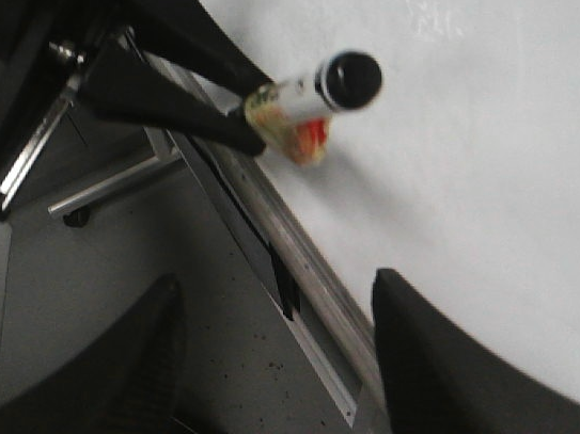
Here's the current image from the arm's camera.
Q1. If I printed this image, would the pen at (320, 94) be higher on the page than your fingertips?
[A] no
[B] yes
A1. [B] yes

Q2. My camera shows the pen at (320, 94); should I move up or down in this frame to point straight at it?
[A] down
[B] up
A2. [B] up

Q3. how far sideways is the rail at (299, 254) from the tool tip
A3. right: 0.010 metres

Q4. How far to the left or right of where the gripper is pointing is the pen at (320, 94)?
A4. right: 0.011 metres

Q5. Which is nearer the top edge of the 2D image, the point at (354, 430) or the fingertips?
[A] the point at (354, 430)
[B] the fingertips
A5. [B] the fingertips

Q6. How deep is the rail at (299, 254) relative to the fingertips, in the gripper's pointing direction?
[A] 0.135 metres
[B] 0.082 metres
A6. [A] 0.135 metres

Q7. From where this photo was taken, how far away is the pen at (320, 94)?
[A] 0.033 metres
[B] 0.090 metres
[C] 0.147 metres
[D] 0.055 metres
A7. [C] 0.147 metres

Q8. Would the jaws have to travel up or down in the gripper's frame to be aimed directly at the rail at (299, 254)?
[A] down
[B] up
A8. [A] down

